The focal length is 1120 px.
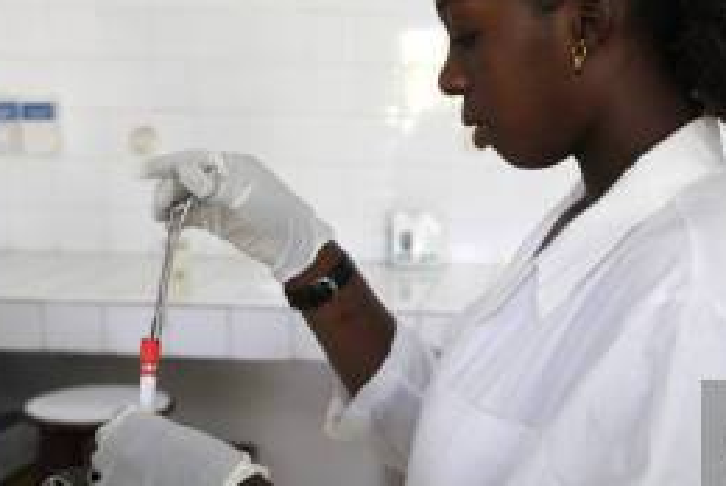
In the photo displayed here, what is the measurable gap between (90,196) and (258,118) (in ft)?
1.69

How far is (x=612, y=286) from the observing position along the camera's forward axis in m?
0.80

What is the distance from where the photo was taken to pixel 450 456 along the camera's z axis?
0.85 m

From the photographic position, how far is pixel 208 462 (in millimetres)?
952

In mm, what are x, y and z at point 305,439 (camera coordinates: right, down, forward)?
(-156, 561, 3253)

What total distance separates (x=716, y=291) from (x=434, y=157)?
2.35 m

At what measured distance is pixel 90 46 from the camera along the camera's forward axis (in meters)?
3.20

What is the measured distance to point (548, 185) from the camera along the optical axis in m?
3.03

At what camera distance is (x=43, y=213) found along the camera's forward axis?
10.7 feet

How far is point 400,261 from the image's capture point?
9.96 ft

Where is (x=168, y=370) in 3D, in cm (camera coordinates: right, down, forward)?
(-51, 35, 316)

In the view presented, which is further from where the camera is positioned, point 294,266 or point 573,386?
point 294,266

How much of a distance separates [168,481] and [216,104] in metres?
2.29

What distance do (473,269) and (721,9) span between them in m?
2.23

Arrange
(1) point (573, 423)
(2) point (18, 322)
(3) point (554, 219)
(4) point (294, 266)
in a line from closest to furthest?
(1) point (573, 423), (3) point (554, 219), (4) point (294, 266), (2) point (18, 322)

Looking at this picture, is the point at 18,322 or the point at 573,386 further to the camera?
the point at 18,322

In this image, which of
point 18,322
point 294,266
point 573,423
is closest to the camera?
point 573,423

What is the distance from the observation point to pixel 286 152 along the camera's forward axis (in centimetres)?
314

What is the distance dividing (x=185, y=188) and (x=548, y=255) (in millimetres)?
623

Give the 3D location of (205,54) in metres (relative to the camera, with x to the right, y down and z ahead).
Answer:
(-0.41, -0.51, 3.15)

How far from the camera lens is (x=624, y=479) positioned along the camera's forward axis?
2.32 feet

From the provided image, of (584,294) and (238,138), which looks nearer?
(584,294)

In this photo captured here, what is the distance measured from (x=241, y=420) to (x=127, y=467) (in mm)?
2298
